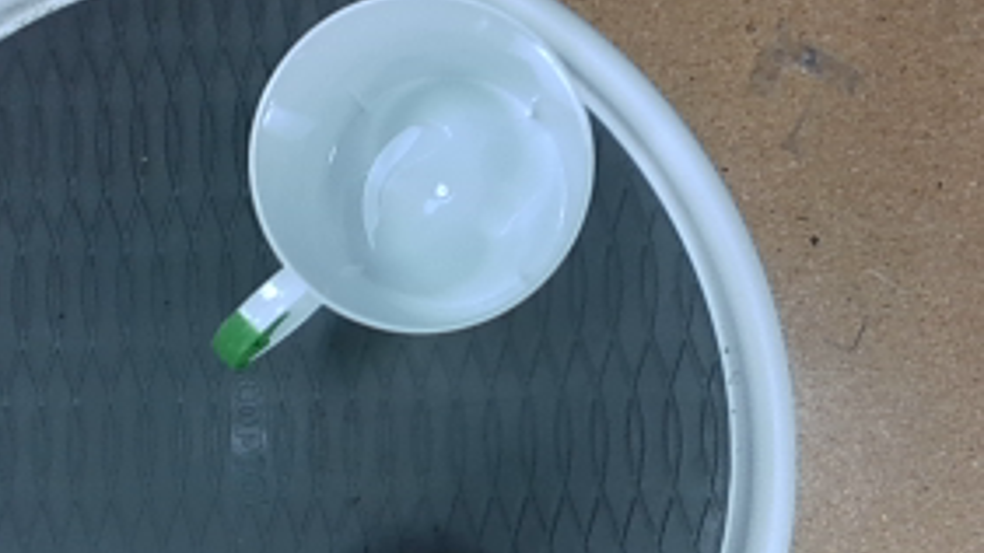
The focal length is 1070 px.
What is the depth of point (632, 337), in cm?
30.0
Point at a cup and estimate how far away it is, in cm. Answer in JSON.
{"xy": [421, 152], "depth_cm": 29.2}
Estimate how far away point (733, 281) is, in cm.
29.0
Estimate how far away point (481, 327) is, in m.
0.303
